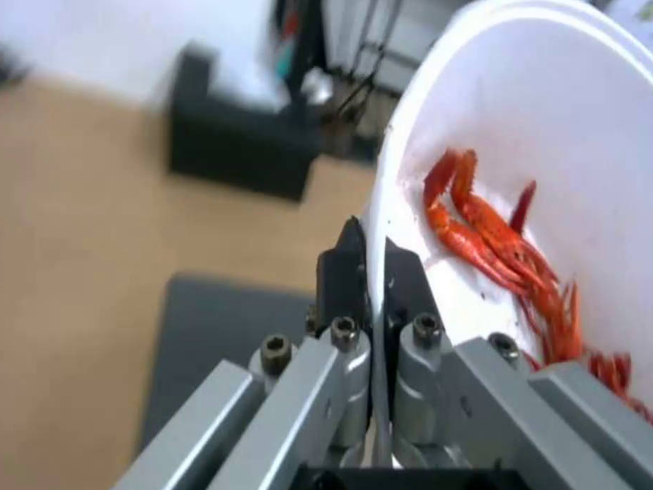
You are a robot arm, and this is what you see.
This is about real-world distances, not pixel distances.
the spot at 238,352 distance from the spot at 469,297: 25 cm
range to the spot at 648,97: 18 cm
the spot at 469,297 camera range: 21 cm
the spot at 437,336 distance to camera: 9 cm
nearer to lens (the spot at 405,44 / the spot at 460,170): the spot at 460,170
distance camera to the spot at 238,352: 37 cm
